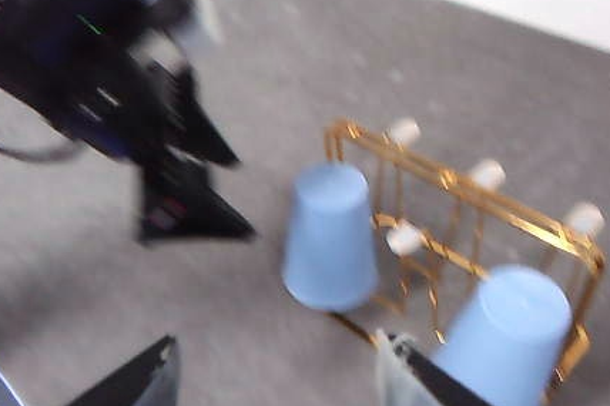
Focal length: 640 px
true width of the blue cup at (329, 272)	6.8 cm
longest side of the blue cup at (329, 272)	12.3 cm
